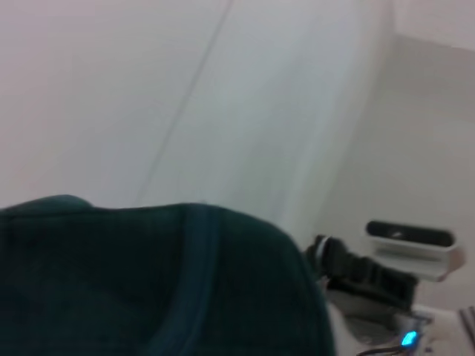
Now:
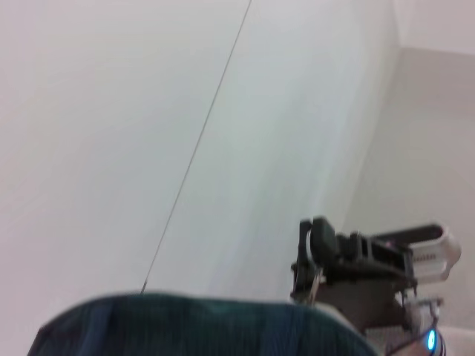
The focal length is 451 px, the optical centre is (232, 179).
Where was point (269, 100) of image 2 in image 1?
[260, 68]
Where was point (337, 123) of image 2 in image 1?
[327, 100]
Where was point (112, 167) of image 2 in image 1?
[96, 115]
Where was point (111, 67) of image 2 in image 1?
[103, 13]
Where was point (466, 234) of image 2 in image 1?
[439, 222]
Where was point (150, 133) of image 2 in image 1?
[137, 86]
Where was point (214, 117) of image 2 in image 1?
[203, 78]
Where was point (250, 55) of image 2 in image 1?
[246, 20]
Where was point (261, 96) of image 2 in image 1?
[253, 63]
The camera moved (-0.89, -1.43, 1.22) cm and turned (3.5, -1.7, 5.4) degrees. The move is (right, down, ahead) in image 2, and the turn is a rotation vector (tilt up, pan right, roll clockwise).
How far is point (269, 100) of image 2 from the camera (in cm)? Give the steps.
Match in image 1: (260, 68)
Lens distortion: small
Without the rotation = (260, 68) rotated by (-3.5, 1.7, -5.4) degrees = (264, 94)
Disparity in y = 94 − 100 = -6 px, too small to triangulate
Depth by eye ≈ 87.3 cm
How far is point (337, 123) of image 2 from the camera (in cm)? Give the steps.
Match in image 1: (327, 100)
Lens distortion: small
Without the rotation = (327, 100) rotated by (-3.5, 1.7, -5.4) degrees = (334, 119)
Disparity in y = 119 − 123 = -4 px, too small to triangulate
Depth by eye ≈ 124.8 cm
